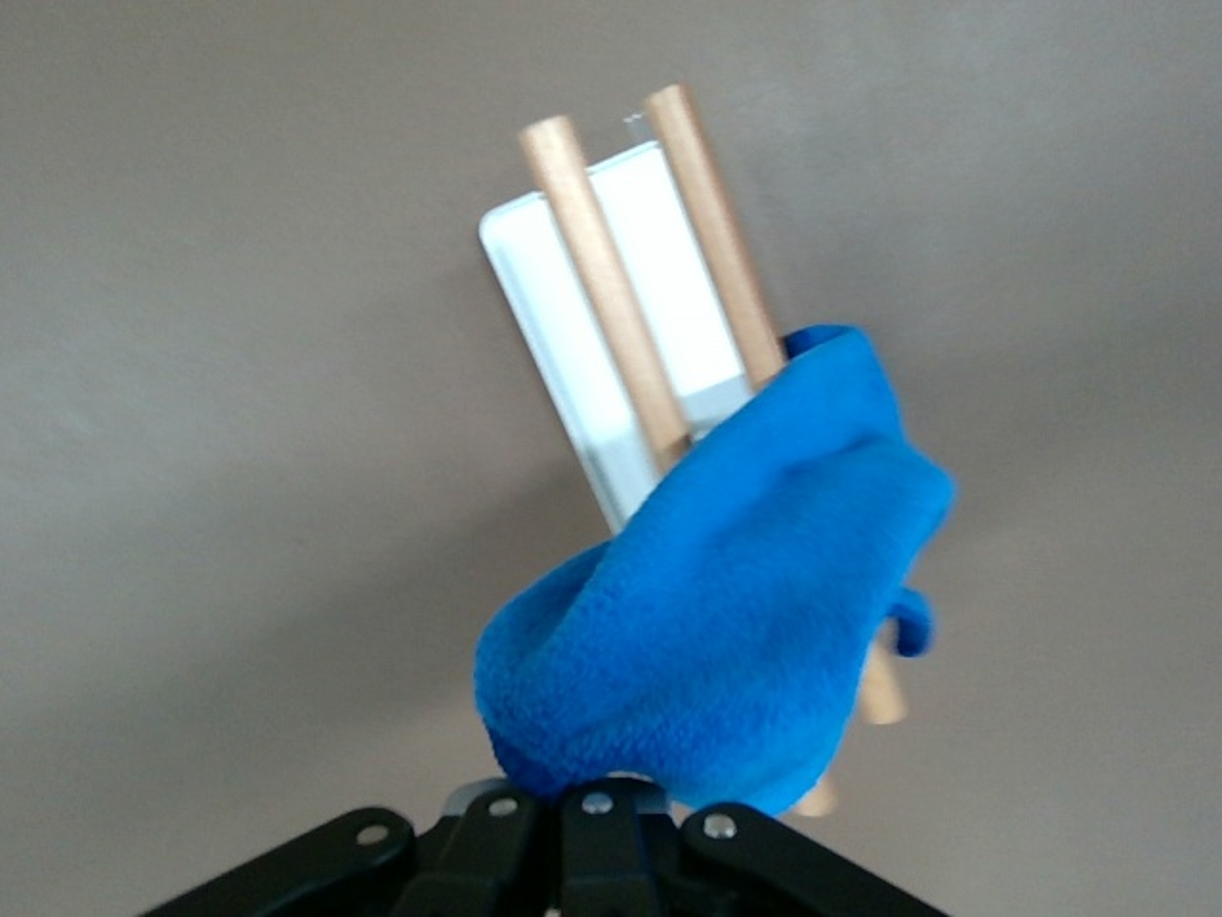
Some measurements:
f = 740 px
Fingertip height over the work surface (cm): 19.9
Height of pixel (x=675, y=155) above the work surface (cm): 10.7
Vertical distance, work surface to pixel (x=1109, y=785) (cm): 0.0
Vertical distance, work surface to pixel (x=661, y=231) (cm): 7.3
